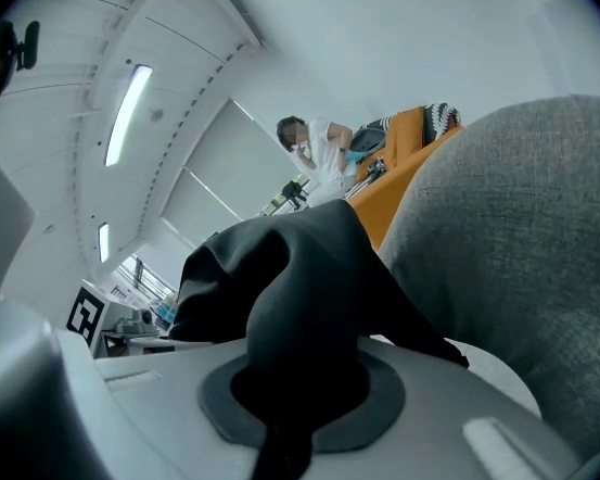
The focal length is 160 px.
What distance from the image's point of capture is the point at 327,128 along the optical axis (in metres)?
1.119

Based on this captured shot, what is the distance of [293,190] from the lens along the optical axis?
2789mm

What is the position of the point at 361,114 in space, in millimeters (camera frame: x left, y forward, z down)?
(-628, 1431, -1322)

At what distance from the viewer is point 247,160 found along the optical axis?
2.812 m

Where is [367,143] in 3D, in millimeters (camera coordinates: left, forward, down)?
(-594, 1305, -872)

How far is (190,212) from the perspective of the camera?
3450 mm

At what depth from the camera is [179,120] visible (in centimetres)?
214.3

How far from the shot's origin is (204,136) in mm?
2597

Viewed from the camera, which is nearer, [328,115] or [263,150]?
[328,115]

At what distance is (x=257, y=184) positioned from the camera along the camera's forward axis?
3037 millimetres

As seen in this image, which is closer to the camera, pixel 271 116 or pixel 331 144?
pixel 331 144

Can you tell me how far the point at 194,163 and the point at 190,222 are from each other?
1.401m

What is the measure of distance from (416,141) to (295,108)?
2211mm

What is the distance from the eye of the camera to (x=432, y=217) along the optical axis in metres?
0.115

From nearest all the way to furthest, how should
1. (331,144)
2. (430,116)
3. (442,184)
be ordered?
(442,184) < (430,116) < (331,144)

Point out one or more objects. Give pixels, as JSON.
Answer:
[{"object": "grey chair", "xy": [527, 245]}, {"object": "bag", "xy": [289, 289]}]

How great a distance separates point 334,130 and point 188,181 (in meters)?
3.297

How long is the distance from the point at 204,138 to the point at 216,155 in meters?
0.414
